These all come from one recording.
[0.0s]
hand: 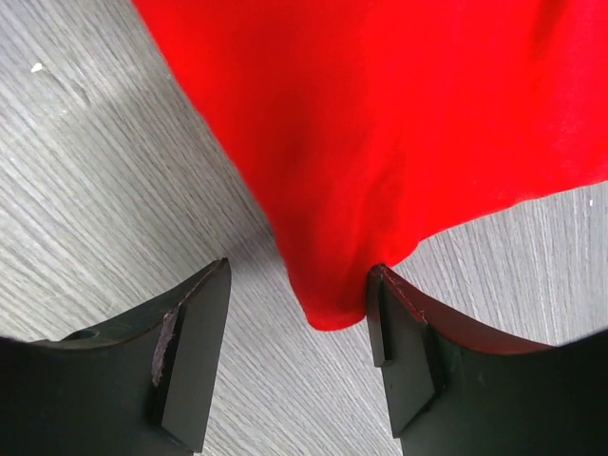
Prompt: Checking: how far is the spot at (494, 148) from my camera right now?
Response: The distance between the lens and the spot at (494, 148) is 15.8 cm.

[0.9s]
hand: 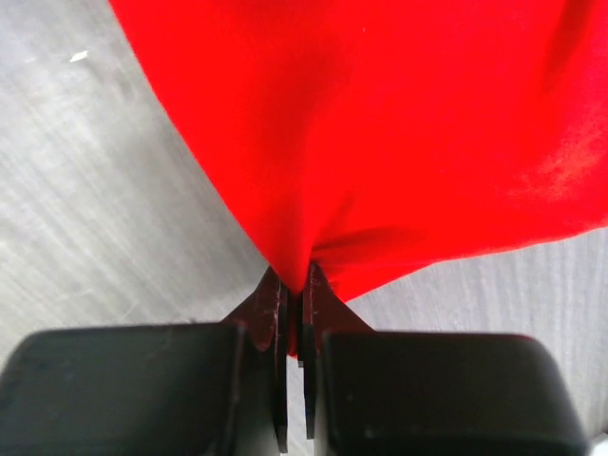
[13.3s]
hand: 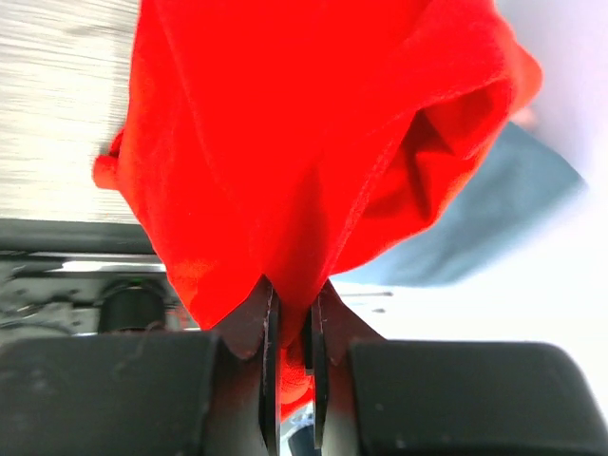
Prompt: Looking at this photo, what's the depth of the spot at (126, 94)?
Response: The spot at (126, 94) sits 27.4 cm from the camera.

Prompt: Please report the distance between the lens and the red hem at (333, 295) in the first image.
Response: The distance from the camera to the red hem at (333, 295) in the first image is 15.7 cm.

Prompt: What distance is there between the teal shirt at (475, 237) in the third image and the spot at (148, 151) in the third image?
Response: Straight-line distance, the teal shirt at (475, 237) in the third image to the spot at (148, 151) in the third image: 28.4 cm.

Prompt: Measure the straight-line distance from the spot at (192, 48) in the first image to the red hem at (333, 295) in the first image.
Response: The distance of the spot at (192, 48) in the first image from the red hem at (333, 295) in the first image is about 10.5 cm.

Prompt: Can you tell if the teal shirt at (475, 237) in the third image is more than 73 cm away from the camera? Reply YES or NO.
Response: NO

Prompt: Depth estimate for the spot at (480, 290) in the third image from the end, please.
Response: Relative to the camera, the spot at (480, 290) in the third image from the end sits at a depth of 21.2 cm.

